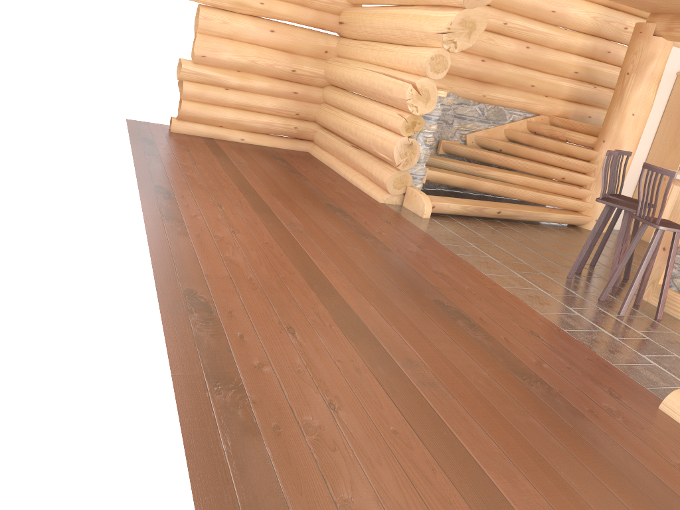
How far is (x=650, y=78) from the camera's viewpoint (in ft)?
26.5

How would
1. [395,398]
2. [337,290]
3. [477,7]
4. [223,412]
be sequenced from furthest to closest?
[477,7]
[337,290]
[395,398]
[223,412]

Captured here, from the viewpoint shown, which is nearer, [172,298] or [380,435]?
[380,435]

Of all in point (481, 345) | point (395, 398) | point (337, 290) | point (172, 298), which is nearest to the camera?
point (395, 398)

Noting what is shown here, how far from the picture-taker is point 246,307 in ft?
12.7

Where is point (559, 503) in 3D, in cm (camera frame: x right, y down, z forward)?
(97, 110, 261)

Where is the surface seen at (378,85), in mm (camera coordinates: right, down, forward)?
(514, -2235, 7786)

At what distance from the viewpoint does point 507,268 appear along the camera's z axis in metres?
5.94

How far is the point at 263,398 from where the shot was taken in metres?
2.92

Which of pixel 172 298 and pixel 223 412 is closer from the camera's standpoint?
pixel 223 412

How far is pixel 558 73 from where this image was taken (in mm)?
9273

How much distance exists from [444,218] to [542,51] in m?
3.48

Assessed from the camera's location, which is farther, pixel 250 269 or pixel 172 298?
pixel 250 269

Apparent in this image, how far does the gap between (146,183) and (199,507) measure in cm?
462

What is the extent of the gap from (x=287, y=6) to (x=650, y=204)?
6472 millimetres

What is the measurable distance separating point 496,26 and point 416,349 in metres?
6.43

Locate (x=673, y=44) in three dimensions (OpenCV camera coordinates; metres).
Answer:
(4.52, -2.86, 8.00)

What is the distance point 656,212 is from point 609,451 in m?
6.63

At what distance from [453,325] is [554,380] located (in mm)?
805

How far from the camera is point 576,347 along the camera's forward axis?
4.35 m

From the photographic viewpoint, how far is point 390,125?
7556 millimetres

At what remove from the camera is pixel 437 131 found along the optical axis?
29.0 ft

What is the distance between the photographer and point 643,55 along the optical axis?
317 inches
